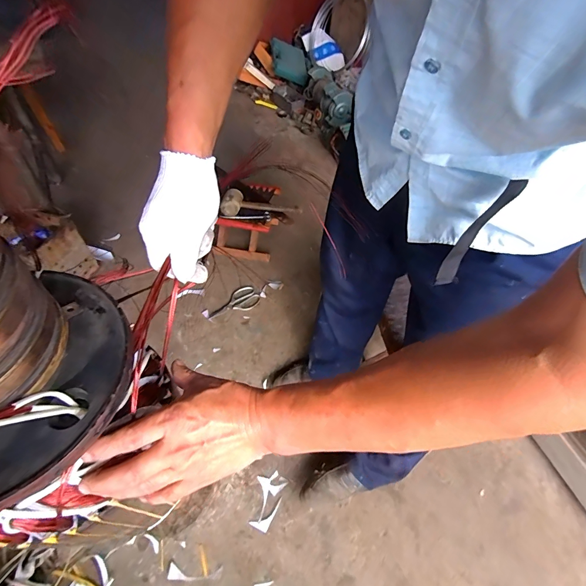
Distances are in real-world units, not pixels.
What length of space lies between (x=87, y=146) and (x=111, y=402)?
183.6 centimetres

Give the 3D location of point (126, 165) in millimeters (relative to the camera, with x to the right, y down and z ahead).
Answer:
(-856, -657, 1747)

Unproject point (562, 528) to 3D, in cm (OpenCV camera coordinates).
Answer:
(69.9, 61.1, 88.0)

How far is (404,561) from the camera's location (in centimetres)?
81.4

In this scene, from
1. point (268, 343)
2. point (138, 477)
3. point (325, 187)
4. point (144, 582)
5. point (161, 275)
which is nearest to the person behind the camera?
point (138, 477)

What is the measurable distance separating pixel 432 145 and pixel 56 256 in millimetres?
1159

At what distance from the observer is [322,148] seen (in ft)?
5.663

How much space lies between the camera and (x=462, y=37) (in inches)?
7.76

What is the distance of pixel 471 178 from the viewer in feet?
1.239

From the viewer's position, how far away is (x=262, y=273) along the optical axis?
128.5cm

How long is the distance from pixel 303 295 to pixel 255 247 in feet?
0.885

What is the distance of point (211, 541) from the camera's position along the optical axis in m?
0.830

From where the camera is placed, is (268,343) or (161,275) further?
(268,343)

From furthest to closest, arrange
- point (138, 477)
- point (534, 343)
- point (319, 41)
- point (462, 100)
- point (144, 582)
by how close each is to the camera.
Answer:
point (319, 41) > point (144, 582) > point (138, 477) > point (462, 100) > point (534, 343)

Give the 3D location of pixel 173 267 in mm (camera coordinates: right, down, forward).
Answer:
(-129, -28, 366)

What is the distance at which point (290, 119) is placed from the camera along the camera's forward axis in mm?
1842

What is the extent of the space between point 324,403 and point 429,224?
0.964 ft

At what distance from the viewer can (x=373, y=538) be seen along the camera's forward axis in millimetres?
851

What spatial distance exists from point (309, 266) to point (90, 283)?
1031 mm

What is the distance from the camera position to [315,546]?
2.716ft

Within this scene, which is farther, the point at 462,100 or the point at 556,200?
the point at 556,200

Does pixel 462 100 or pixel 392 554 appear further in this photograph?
pixel 392 554

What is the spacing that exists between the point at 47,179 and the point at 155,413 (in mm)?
1413
